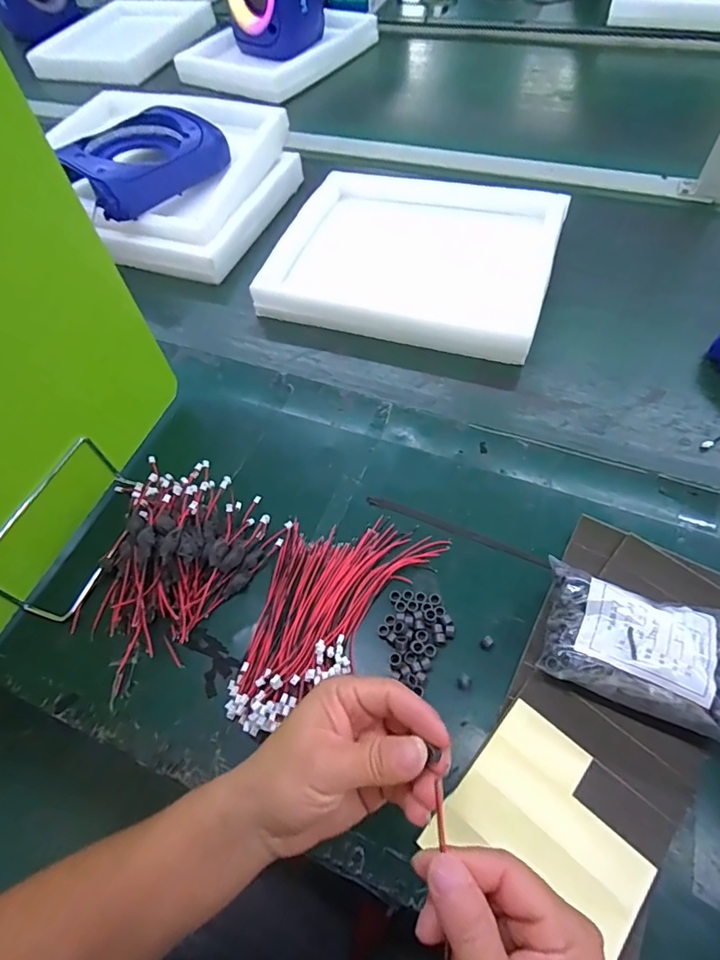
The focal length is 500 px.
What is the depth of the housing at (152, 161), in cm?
73.7
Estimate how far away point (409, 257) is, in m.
0.658
